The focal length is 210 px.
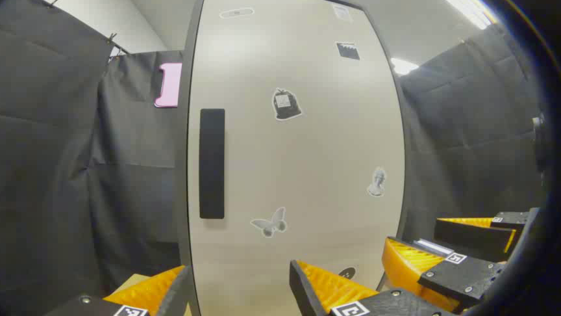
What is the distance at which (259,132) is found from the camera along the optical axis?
259 mm

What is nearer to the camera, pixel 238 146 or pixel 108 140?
pixel 238 146

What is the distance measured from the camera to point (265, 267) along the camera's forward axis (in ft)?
0.836

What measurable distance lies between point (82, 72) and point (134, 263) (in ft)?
3.833

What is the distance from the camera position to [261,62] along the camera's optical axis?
267 millimetres

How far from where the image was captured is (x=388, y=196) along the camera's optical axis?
0.300 meters

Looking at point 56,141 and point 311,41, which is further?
point 56,141

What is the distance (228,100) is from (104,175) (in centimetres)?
89.4

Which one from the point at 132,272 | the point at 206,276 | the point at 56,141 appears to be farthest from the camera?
the point at 132,272

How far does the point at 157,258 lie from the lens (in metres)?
0.747

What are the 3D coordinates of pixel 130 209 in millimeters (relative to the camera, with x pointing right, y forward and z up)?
(-668, 735, -272)

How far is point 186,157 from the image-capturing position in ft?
0.797

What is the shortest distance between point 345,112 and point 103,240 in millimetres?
1150

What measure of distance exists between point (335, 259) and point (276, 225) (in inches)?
4.72

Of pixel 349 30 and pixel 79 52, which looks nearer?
pixel 349 30

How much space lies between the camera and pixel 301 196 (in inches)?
10.50

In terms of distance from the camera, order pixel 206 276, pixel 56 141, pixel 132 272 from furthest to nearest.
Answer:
pixel 132 272, pixel 56 141, pixel 206 276

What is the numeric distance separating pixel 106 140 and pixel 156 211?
0.478 m

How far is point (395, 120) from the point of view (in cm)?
31.3

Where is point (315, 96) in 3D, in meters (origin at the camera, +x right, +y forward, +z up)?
(0.053, 0.279, 0.096)

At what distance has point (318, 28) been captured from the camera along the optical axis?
29.4 cm

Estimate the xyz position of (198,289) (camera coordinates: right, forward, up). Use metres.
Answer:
(-0.108, 0.234, -0.224)

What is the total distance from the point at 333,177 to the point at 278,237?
11.6 centimetres
